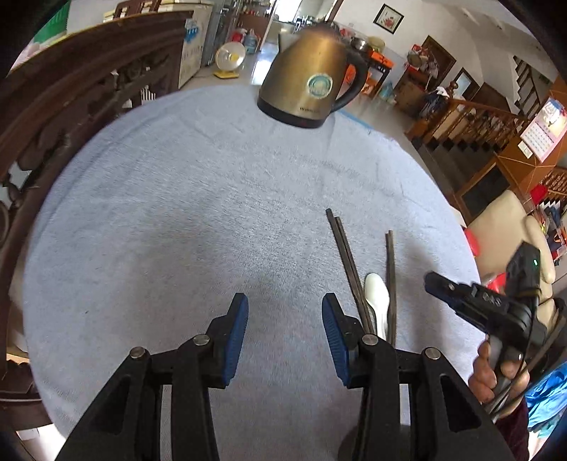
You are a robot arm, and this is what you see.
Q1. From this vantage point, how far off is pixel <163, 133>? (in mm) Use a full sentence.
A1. In this image, the depth of pixel <163, 133> is roughly 269 millimetres.

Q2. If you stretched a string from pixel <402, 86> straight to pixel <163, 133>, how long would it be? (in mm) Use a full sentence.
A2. The actual distance between pixel <402, 86> and pixel <163, 133> is close to 4776 millimetres.

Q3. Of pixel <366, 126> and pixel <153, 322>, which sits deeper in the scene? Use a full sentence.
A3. Of pixel <366, 126> and pixel <153, 322>, the one sitting further away is pixel <366, 126>.

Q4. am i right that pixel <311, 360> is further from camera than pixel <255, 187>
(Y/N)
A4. N

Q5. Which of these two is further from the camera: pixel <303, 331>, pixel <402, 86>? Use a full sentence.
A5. Of pixel <303, 331> and pixel <402, 86>, the one with the larger depth is pixel <402, 86>.

